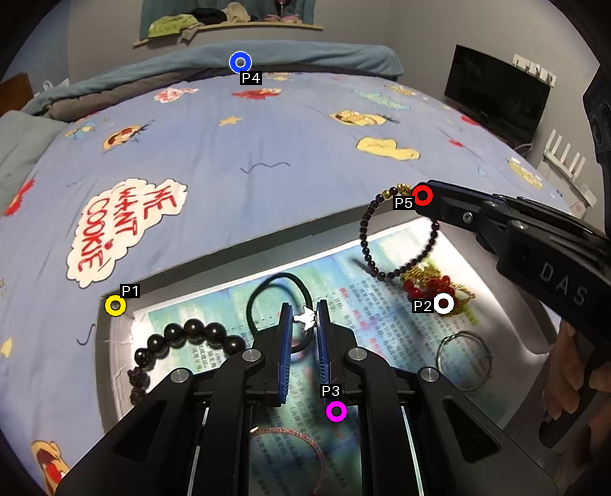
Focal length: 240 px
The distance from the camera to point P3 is 11.1 centimeters.
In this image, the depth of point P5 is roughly 11.1 centimeters.
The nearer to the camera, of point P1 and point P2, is point P1.
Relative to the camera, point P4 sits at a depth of 67.4 centimeters.
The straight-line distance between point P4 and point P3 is 104.4 centimeters.
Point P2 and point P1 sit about 23.7 centimeters from each other.
